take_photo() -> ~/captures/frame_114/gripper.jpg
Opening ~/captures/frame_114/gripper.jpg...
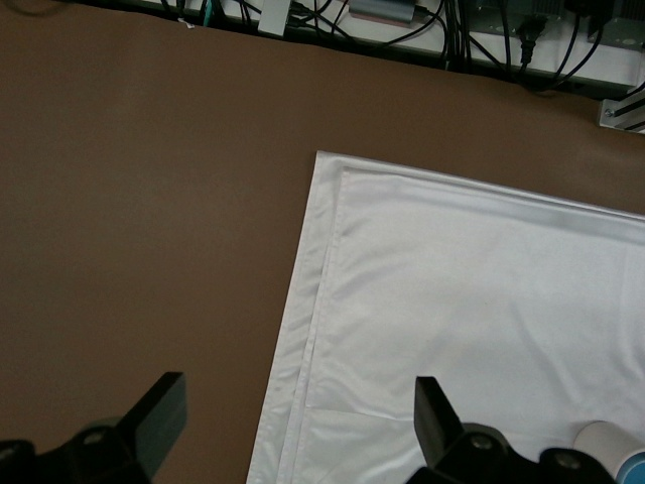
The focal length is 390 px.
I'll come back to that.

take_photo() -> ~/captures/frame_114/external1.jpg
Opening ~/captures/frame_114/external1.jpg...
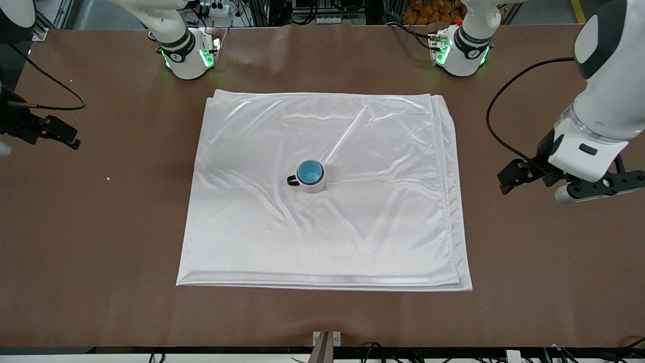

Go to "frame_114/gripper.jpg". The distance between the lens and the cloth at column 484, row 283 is 57.3 centimetres.
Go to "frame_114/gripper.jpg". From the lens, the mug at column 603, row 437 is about 54.0 centimetres away.
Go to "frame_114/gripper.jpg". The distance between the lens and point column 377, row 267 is 57.1 centimetres.
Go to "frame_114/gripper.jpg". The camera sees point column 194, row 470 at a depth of 56.8 centimetres.
